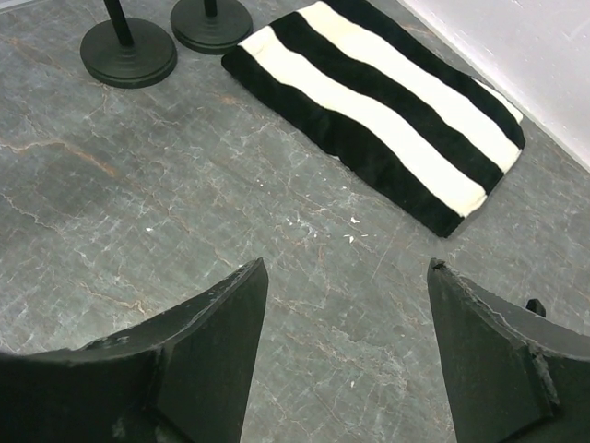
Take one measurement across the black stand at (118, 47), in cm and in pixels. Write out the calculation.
Actual span: about 11.3 cm
Opposite edges: (90, 29), (166, 77)
Apparent span = sqrt((166 - 90)^2 + (77 - 29)^2) = 90 px
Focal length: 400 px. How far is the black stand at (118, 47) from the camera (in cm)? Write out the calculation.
Depth = focal length * actual span / apparent span = 400 * 11.3 / 90 = 50.2 cm
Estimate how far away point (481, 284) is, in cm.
47.7
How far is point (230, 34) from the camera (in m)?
0.55
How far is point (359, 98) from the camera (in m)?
0.52
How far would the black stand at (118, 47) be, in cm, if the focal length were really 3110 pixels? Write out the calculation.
Depth = focal length * actual span / apparent span = 3110 * 11.3 / 90 = 390.5 cm
